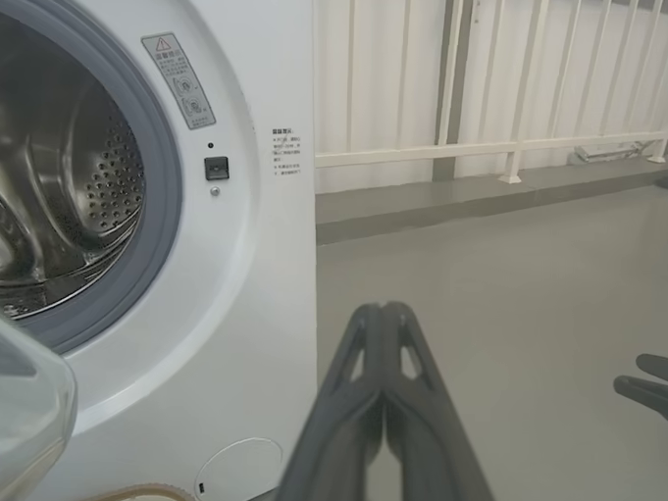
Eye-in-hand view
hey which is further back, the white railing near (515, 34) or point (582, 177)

point (582, 177)

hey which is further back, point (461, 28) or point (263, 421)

point (461, 28)

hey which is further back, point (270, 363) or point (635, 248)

point (635, 248)

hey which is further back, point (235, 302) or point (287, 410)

point (287, 410)

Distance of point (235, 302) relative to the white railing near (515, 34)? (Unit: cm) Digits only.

130.4

